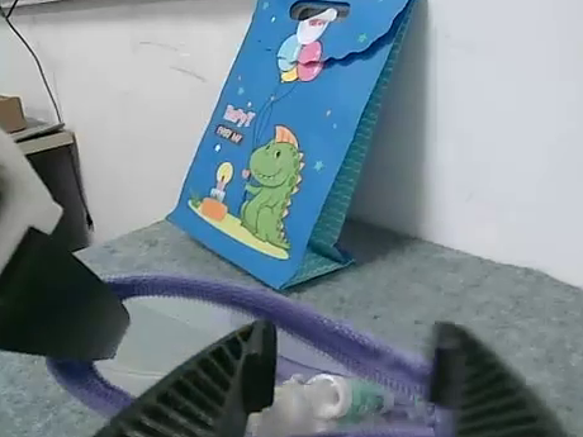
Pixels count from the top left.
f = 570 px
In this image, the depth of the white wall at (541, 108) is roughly 0.403 metres.
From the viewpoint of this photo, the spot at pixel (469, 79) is 0.440 metres away.
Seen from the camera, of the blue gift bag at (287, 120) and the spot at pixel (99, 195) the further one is the spot at pixel (99, 195).
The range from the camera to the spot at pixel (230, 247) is 0.512 metres.
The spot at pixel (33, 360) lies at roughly 0.415 metres from the camera.
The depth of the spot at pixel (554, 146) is 0.404 metres.
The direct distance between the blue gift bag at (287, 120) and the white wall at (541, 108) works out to 0.208 metres.
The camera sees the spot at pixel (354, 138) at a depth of 0.446 metres.
